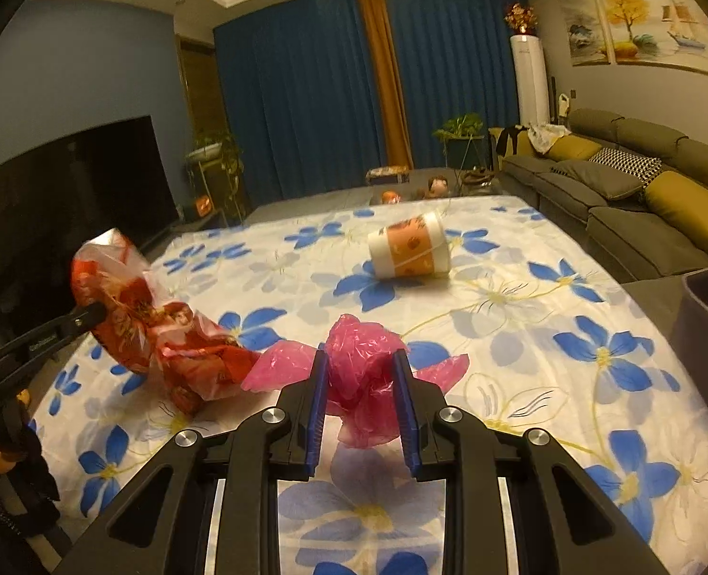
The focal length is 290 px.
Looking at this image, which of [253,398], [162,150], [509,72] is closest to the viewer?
[253,398]

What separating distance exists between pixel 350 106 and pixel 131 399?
3.142 meters

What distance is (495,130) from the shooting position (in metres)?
2.167

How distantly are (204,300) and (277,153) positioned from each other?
3058 millimetres

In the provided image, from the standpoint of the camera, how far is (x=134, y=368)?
196 millimetres

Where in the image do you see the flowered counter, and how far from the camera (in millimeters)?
(574,406), 148 millimeters

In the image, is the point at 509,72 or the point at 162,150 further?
the point at 509,72

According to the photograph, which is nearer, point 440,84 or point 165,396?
point 165,396

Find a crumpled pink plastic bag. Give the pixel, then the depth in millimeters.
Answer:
(361,377), 110 millimeters

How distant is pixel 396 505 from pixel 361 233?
0.375m

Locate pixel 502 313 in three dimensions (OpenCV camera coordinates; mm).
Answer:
(135, 24, 242)

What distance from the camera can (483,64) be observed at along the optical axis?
2.209 metres

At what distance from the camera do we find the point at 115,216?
1198 mm

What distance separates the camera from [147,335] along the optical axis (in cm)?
18.8

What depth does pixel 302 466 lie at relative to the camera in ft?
0.205

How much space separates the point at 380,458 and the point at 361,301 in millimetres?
167

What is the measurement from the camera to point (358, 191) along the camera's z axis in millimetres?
2995

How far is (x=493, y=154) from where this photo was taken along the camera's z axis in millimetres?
2264

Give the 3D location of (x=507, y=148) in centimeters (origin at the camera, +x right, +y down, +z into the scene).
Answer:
(131.8, -120.6, 207.6)
